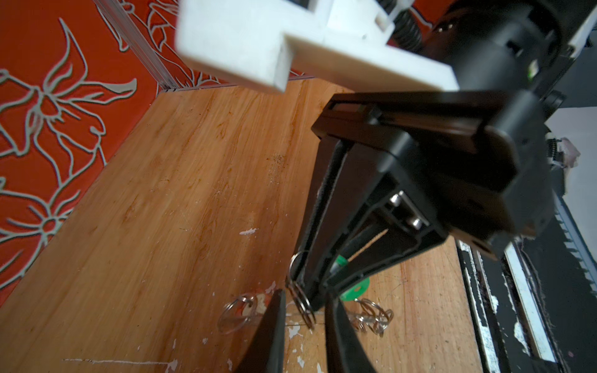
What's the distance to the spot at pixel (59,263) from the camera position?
38.0 centimetres

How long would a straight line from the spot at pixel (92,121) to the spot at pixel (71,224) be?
23.7 centimetres

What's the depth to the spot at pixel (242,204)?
36.9 centimetres

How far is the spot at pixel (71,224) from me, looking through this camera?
42.4 centimetres

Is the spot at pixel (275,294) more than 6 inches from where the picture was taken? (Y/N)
N

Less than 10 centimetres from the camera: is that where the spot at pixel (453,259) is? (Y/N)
N

